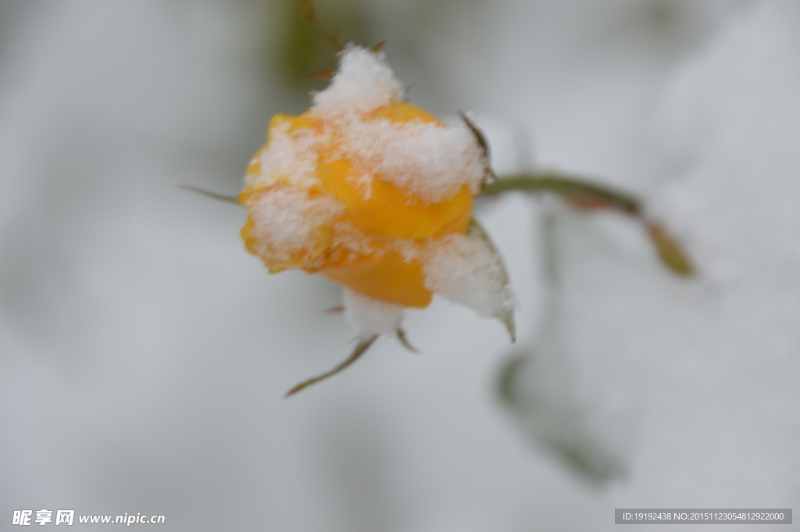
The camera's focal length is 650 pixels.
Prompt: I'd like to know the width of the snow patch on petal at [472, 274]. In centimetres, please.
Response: 1.2 cm

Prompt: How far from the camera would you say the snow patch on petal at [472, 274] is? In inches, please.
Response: 4.6 in

